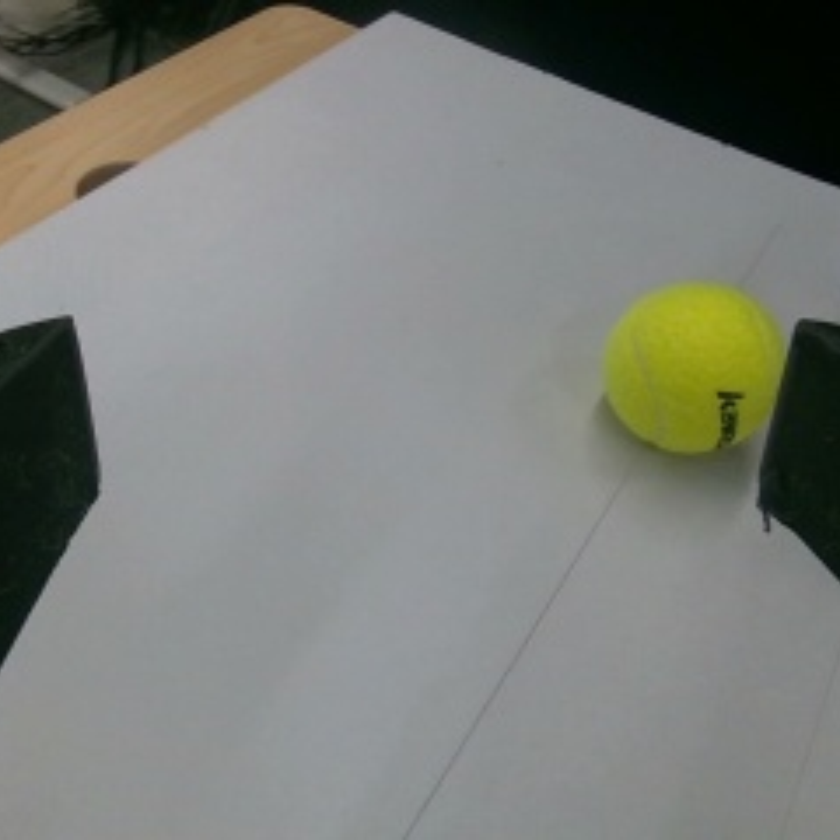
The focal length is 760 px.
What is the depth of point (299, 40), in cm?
55.6
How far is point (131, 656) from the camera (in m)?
0.246
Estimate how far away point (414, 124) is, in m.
0.459
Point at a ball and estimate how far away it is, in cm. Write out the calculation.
Position in the image: (694, 369)
Opposite edges: (694, 281), (694, 453)
Span in pixels = 453 - 281 = 172 px
Physical span ≈ 6.5 cm
Distance from the camera = focal length × physical span / span in pixels = 760 × 6.5 / 172 = 28.7 cm
